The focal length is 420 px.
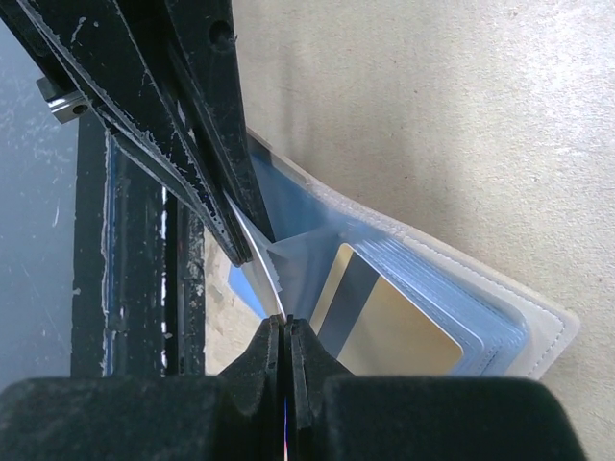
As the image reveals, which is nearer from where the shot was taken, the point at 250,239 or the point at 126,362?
the point at 250,239

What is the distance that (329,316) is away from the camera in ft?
0.512

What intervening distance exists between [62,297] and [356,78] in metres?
0.297

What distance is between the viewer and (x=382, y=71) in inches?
8.14

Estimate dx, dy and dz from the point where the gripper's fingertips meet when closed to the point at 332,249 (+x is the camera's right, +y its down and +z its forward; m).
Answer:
(0.017, -0.031, 0.008)

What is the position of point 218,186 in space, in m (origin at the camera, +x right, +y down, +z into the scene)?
(-0.031, -0.015, 0.145)

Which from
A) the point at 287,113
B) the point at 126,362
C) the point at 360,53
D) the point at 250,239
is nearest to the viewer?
the point at 250,239

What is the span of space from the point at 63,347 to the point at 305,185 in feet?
0.955

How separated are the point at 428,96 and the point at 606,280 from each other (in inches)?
4.09

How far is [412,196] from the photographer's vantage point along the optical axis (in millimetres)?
194

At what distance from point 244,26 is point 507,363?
23.8 cm

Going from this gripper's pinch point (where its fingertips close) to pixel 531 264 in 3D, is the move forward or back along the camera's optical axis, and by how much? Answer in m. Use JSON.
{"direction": "forward", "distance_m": 0.020}

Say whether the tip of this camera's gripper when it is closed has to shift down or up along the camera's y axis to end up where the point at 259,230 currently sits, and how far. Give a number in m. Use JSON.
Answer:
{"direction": "up", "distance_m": 0.037}

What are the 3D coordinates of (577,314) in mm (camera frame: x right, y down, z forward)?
(100, 31, 156)

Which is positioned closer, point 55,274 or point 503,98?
point 503,98

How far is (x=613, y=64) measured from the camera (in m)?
0.157

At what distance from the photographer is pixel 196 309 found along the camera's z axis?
0.267 meters

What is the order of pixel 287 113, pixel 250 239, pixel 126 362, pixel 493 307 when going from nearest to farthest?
pixel 493 307, pixel 250 239, pixel 287 113, pixel 126 362

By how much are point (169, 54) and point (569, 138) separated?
0.148m

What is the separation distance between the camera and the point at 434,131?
19.1 centimetres

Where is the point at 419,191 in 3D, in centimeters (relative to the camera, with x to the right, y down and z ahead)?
(5.1, -1.8, 19.2)

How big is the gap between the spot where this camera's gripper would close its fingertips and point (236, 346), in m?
0.110

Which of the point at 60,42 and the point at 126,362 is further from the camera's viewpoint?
the point at 126,362

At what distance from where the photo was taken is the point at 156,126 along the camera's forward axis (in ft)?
0.414

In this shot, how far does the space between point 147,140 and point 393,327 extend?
3.87 inches

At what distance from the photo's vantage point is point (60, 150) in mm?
364

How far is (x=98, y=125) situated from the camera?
1.085 feet
